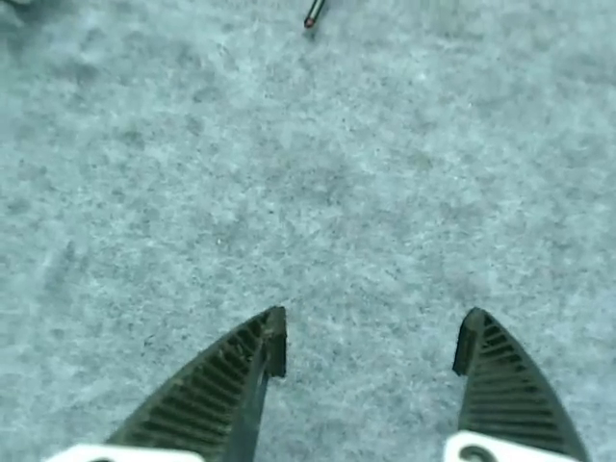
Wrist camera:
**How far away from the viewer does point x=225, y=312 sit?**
roughly 136 mm

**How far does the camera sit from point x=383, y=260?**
roughly 138 mm

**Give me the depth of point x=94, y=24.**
roughly 147 mm

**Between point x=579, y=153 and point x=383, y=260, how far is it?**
roughly 74 mm

